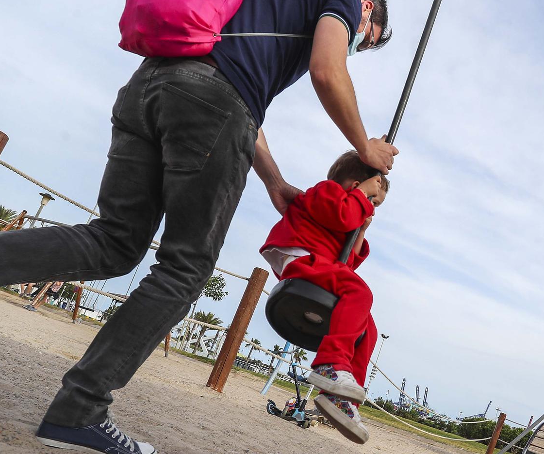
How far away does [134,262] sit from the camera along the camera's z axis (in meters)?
2.04

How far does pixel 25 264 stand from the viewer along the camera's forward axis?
1.76 metres

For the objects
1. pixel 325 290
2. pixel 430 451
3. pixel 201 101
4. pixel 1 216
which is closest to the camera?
pixel 201 101

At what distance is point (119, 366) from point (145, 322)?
0.16m

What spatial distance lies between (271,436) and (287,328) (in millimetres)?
2176

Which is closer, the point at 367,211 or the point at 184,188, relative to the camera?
the point at 184,188

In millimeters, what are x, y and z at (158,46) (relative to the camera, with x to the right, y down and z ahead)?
(-327, -523, 1781)

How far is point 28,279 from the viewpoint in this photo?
1.82 metres

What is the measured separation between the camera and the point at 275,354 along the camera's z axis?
736 cm

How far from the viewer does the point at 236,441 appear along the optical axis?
331 centimetres

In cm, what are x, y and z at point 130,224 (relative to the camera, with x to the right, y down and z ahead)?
(-46, 0, 197)

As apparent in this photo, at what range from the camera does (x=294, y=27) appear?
192cm

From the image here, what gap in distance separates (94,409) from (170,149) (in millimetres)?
852

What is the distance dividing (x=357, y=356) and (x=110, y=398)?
0.94 metres

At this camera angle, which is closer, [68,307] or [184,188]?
[184,188]

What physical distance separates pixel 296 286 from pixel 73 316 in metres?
8.86

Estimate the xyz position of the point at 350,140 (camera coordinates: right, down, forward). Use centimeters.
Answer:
(27, -29, 200)

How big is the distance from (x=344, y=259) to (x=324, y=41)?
825mm

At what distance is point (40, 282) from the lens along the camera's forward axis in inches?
70.0

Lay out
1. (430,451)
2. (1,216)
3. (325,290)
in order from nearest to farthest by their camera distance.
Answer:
(325,290) < (430,451) < (1,216)

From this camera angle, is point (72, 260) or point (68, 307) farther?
point (68, 307)

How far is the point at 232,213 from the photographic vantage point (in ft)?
6.25

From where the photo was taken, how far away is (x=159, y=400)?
3.99m
